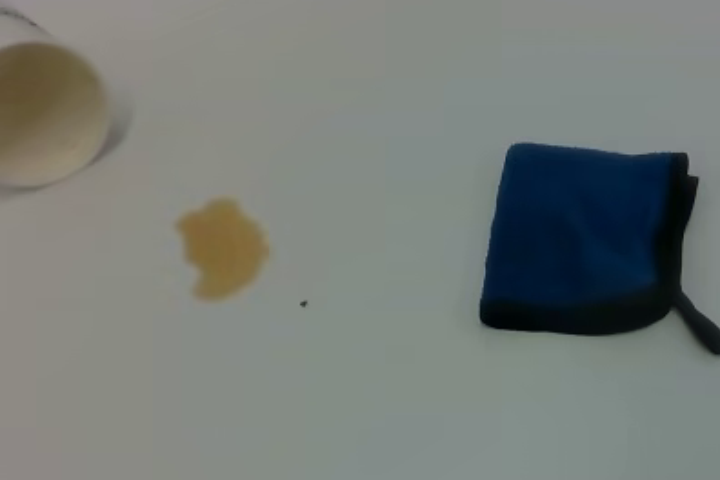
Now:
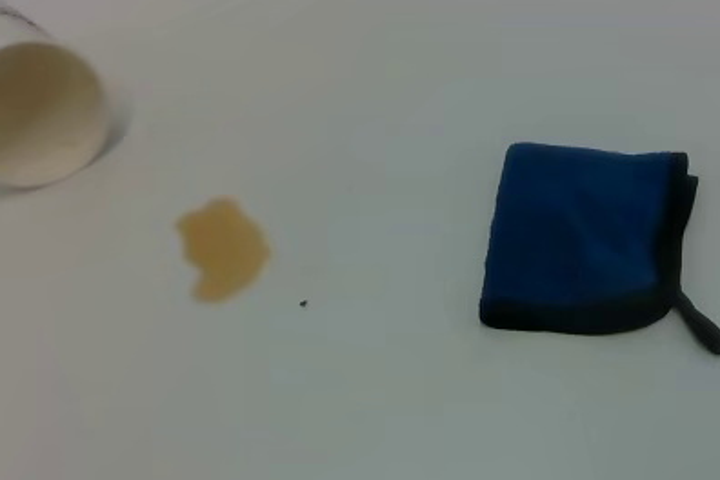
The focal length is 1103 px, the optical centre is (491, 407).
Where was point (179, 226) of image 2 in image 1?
[179, 226]
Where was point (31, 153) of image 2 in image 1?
[32, 153]
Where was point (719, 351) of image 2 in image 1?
[719, 352]
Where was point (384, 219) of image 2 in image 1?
[384, 219]
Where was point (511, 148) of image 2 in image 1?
[512, 148]
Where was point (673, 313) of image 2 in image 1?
[673, 313]
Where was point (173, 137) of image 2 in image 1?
[174, 137]
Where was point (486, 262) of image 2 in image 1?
[486, 262]
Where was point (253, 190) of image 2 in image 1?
[254, 190]
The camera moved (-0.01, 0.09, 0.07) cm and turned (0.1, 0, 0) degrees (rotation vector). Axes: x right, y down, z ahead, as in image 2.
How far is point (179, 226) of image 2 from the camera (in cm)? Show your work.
In image 1: (179, 226)
Lens distortion: small
With the camera's turn undone = (179, 226) rotated by (-0.1, 0, 0) degrees = (179, 228)
Parallax in y = 228 - 226 = 2 px, too small to triangulate
Depth by eye ≈ 62.6 cm
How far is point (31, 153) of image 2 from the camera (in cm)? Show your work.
In image 1: (32, 153)
Lens distortion: small
With the camera's turn undone = (32, 153) rotated by (-0.1, 0, 0) degrees = (32, 155)
Parallax in y = 155 - 153 = 2 px, too small to triangulate
Depth by eye ≈ 64.2 cm
